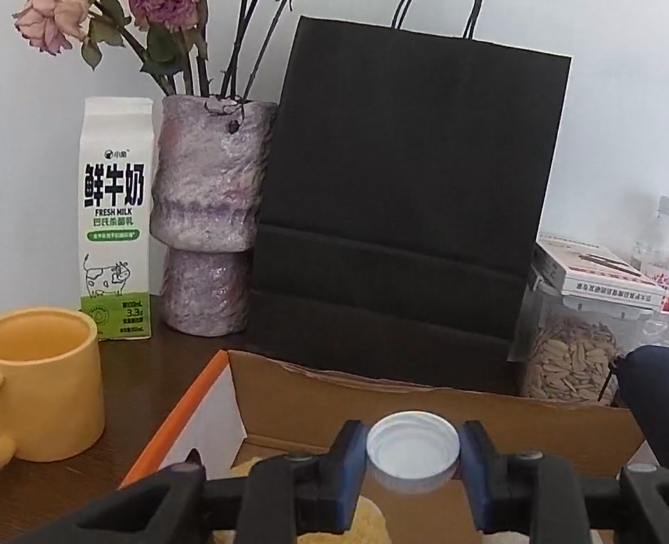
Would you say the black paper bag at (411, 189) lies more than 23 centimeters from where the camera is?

yes

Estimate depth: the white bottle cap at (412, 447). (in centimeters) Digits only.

13.1

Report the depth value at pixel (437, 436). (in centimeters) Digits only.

13.1

